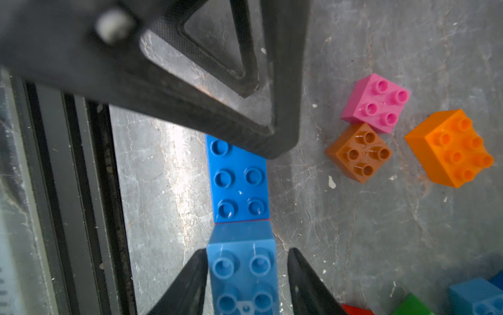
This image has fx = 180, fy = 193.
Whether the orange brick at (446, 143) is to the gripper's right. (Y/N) Y.
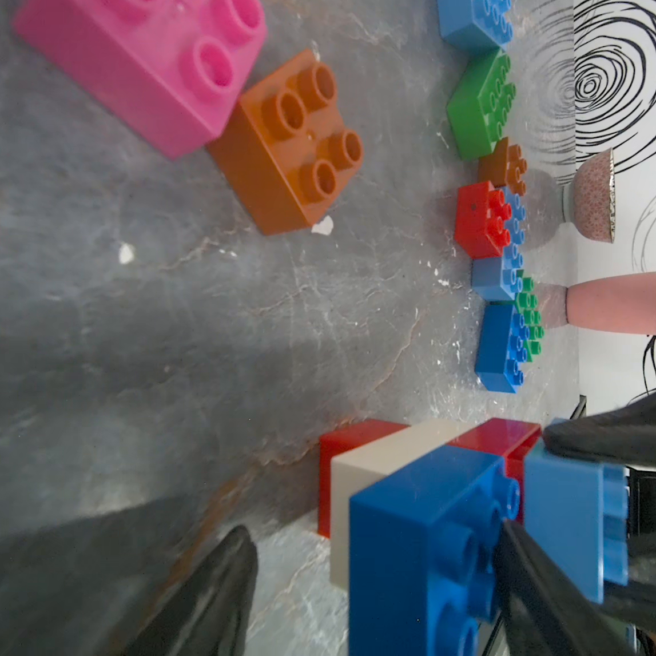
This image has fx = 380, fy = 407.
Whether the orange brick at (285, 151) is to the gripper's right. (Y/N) N.
